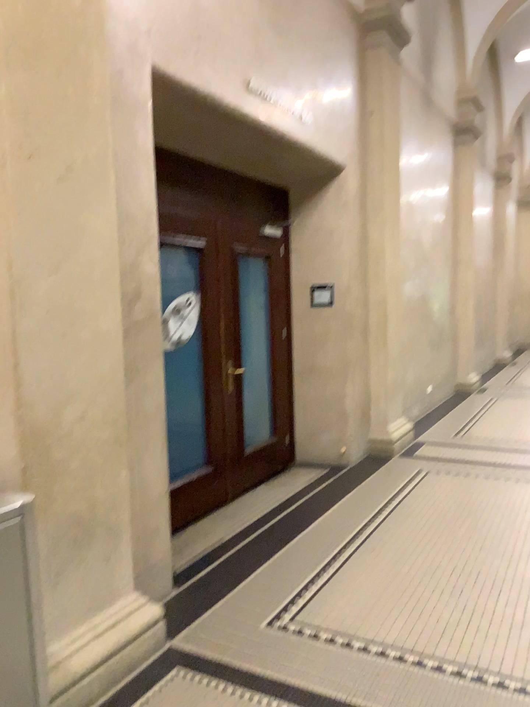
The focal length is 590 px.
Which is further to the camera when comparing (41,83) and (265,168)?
(265,168)

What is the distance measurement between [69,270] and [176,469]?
216 centimetres

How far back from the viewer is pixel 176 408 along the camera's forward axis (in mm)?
4066

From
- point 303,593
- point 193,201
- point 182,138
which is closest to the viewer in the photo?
point 303,593

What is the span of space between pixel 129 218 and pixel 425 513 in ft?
9.41

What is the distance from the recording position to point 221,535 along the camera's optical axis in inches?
153

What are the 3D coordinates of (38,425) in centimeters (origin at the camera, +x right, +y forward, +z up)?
(-83, 216, -27)

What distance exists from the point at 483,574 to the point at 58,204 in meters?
2.85

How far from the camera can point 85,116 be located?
2348mm

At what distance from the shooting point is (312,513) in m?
4.28

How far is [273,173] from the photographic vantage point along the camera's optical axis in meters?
4.91

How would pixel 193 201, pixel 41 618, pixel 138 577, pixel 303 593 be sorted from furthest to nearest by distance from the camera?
pixel 193 201, pixel 303 593, pixel 138 577, pixel 41 618

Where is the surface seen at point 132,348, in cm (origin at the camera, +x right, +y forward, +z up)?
(-64, 285, 2)

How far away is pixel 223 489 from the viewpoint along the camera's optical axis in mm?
4598

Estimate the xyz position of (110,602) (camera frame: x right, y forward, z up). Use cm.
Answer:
(-66, 250, -106)

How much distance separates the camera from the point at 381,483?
16.1 ft

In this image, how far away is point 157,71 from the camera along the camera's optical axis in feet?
9.91

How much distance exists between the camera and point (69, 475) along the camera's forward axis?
2.29 meters

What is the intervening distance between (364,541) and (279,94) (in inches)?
123

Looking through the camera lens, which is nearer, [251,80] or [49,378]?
[49,378]

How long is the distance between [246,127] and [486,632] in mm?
3217

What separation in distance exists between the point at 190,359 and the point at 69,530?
2017 mm

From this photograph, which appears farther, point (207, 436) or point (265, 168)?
point (265, 168)
